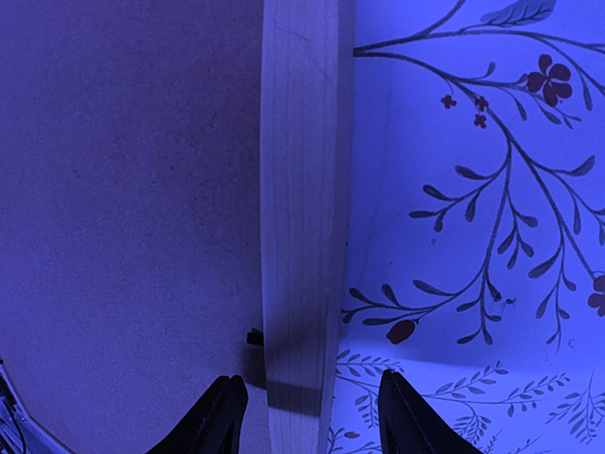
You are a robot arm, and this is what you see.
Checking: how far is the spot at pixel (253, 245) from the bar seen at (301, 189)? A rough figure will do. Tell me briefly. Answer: ~3 cm
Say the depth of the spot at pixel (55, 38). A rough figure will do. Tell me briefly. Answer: 10 cm or so.
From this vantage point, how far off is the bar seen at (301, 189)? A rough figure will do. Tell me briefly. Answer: 8 cm, roughly.
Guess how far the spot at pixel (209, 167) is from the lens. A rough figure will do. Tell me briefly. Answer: Maybe 10 cm.
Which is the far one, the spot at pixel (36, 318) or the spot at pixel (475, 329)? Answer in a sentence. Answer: I think the spot at pixel (36, 318).
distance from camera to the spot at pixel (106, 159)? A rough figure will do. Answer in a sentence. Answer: The depth is 11 cm.
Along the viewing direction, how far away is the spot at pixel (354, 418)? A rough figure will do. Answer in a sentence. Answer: That's 12 cm.
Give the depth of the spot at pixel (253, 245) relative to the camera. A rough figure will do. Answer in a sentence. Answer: The spot at pixel (253, 245) sits about 10 cm away.
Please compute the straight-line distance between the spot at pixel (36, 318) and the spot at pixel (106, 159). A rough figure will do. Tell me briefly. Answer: Roughly 13 cm in a straight line.
